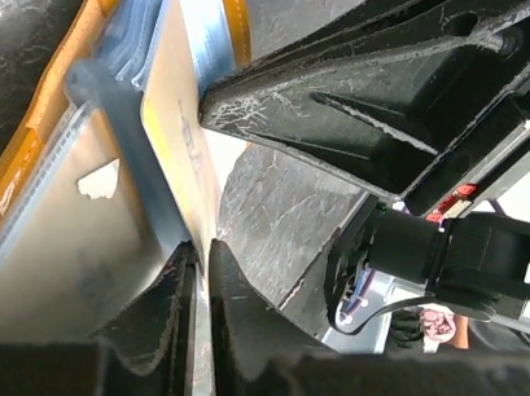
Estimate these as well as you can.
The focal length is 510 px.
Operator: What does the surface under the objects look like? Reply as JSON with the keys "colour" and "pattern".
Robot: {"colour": "dark grey", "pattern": "stone-like, with lighter veins"}
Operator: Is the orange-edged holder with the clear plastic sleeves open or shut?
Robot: It is open, with its plastic sleeves spread apart.
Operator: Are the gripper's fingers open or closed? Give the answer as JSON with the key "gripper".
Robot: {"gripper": "closed"}
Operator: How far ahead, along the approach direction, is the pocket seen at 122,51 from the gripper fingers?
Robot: ~0.023 meters
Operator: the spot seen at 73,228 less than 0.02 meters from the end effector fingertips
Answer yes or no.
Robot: no
